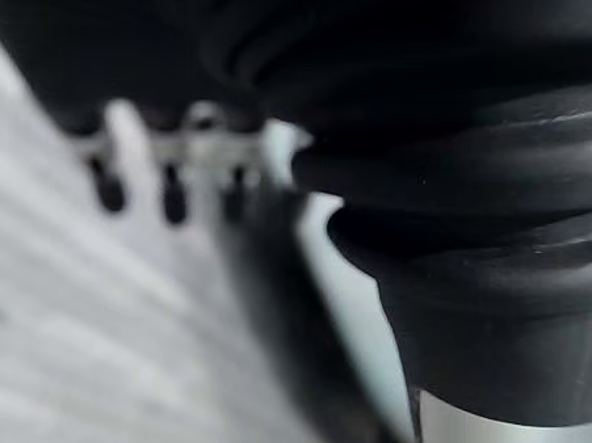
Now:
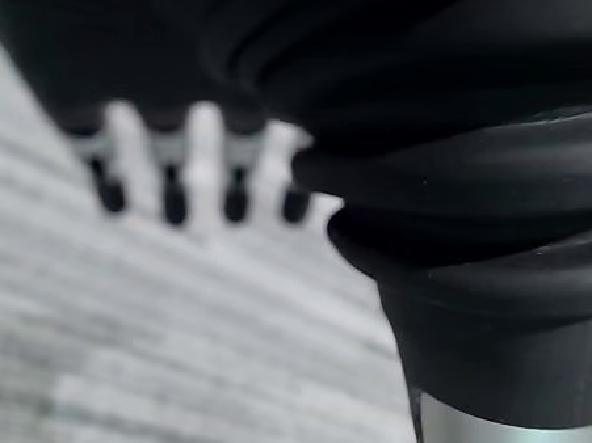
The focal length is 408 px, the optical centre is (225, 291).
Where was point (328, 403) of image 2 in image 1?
[75, 338]
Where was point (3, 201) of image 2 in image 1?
out of view
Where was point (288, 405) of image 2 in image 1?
[22, 330]
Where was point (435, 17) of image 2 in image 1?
on the gripper
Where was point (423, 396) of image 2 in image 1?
on the gripper
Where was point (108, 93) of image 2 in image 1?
on the gripper
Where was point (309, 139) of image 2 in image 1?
on the gripper
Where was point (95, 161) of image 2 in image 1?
on the gripper
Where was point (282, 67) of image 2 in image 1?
on the gripper
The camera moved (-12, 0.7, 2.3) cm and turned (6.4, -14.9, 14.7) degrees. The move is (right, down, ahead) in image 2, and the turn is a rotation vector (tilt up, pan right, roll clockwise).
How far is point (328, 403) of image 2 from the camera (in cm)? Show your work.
Match in image 1: (75, 338)
Lens distortion: small
With the camera's turn undone = (75, 338) rotated by (-6.4, 14.9, -14.7) degrees = (206, 403)
Shift in x = 206 - 328 = -122 px
Pixels from centre = 206 - 225 = -19 px
Depth = (focal length * move right - pixels from centre * move ahead) / shift = (408 * (-12) - (-19) * 2.3) / (-122) = (-4896 - (-43.7)) / (-122) = -4852.3 / (-122) = 39.8 cm
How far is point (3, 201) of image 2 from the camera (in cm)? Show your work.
Match in image 1: out of view, so can't triangulate
Estimated depth: about 29.8 cm
